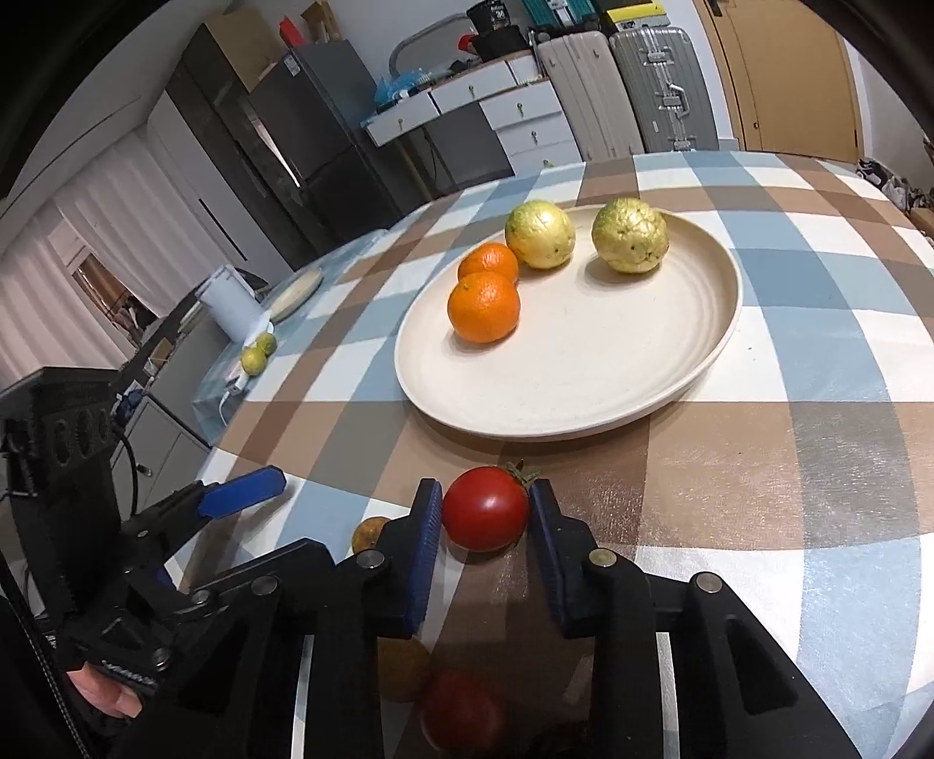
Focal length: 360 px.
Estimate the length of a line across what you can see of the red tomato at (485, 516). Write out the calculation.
Real span ≈ 3.0 cm
Opposite edges: (485, 466), (485, 551)
Span in the image = 551 - 466 = 85 px
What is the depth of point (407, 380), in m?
0.183
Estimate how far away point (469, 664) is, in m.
0.107
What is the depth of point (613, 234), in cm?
17.2
